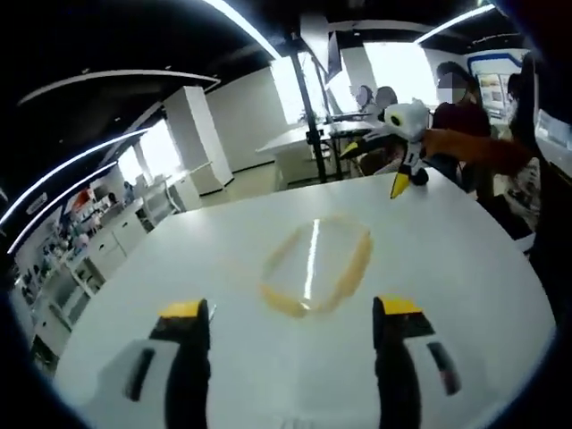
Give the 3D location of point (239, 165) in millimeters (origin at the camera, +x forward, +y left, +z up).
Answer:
(4962, 1366, 1334)

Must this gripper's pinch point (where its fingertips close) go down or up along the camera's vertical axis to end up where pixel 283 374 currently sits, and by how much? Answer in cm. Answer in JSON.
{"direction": "down", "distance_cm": 13.4}

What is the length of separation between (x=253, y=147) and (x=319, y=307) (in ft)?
16.191

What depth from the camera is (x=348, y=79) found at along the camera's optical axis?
3.634 meters

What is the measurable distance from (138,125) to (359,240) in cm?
613.4

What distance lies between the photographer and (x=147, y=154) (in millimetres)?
4445

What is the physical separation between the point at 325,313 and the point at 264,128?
4842mm

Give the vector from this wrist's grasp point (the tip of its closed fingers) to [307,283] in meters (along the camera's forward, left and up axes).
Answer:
(0.156, -0.030, -0.058)

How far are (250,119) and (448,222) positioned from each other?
194.17 inches

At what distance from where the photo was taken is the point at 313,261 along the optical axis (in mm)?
321

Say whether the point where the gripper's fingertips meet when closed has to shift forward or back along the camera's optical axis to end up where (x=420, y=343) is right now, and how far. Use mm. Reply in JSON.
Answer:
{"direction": "back", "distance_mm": 76}

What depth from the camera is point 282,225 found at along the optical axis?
45.6 centimetres

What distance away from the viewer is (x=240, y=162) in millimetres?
4911

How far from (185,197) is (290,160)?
1689mm

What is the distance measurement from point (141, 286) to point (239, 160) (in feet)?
16.165

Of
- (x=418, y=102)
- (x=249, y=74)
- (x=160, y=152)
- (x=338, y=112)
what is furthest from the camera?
(x=160, y=152)

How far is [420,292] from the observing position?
0.638 feet

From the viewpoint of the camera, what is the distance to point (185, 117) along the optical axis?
3.349 meters

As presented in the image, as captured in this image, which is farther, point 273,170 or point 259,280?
point 273,170

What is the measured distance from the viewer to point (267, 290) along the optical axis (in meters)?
0.289

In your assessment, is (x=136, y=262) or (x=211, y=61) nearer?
(x=136, y=262)

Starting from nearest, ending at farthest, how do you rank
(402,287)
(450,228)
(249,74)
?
(402,287)
(450,228)
(249,74)

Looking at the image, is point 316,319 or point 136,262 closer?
point 316,319

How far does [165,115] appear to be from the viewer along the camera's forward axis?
12.525ft

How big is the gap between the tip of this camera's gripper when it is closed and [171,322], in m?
0.079

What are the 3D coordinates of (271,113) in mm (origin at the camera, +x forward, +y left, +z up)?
(4240, 458, 2510)

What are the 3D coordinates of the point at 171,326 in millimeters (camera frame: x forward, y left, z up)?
(66, 58, -55)
